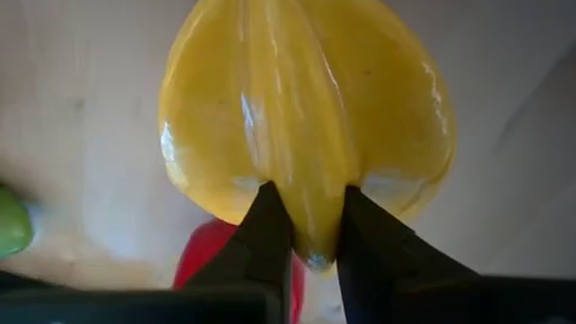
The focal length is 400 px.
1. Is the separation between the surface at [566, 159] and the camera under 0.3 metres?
yes
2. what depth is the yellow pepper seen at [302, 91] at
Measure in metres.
0.09 metres
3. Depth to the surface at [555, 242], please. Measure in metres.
0.22 metres
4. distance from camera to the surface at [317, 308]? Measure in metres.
0.27 metres
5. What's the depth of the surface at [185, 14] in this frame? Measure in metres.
0.15 metres
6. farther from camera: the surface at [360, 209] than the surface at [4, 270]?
no
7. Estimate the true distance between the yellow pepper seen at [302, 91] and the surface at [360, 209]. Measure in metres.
0.03 metres
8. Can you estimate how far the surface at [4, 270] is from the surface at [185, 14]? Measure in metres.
0.24 metres
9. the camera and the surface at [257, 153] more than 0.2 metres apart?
no
